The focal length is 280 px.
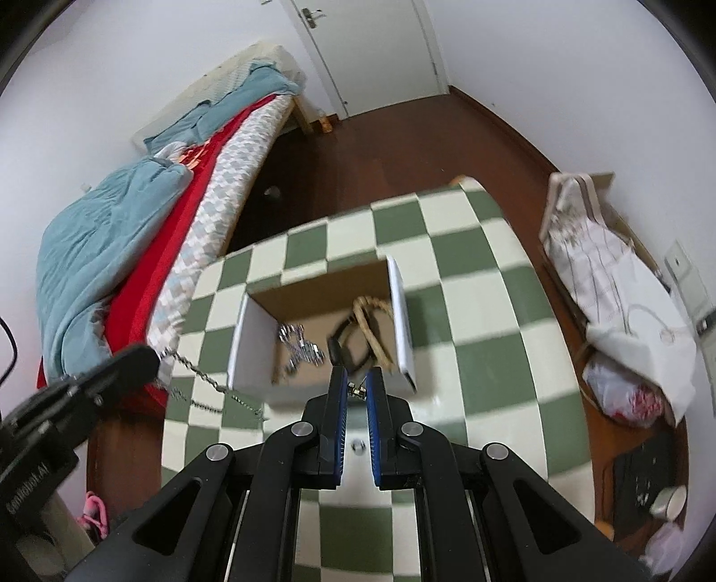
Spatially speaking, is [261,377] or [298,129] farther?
[298,129]

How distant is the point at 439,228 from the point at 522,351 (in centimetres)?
20.1

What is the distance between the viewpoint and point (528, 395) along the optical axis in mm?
220

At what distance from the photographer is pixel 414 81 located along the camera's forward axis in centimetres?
159.3

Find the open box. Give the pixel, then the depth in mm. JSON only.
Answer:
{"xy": [313, 287], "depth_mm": 309}

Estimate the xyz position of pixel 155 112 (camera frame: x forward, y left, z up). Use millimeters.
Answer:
(1448, 1723, 1647)

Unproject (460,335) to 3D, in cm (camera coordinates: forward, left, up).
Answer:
(27.8, -11.0, -3.3)

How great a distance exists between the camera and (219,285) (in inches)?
18.40

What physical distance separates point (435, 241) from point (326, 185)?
3.866ft

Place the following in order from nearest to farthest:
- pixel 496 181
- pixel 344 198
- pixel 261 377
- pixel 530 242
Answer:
pixel 261 377 → pixel 530 242 → pixel 496 181 → pixel 344 198

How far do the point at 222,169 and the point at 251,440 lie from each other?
875 millimetres

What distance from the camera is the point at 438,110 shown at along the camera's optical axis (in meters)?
1.526

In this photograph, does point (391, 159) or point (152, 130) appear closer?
point (391, 159)

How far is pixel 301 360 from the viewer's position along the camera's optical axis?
1.069 feet

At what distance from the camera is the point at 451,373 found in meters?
0.260

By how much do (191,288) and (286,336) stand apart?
0.341 meters

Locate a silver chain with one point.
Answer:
(215, 387)

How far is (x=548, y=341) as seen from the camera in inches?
9.33

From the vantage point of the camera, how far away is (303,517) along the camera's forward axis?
22.4 cm
